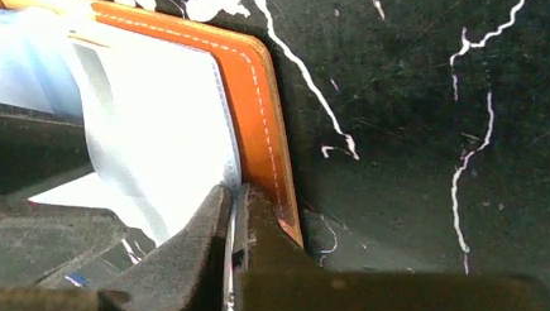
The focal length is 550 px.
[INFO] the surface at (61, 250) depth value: 16 centimeters.
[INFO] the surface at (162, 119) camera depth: 15 centimeters.
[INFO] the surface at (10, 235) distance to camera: 14 centimeters.
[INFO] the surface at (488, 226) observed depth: 11 centimeters.
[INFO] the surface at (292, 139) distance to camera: 13 centimeters.
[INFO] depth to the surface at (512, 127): 10 centimeters.
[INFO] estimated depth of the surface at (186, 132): 14 centimeters.
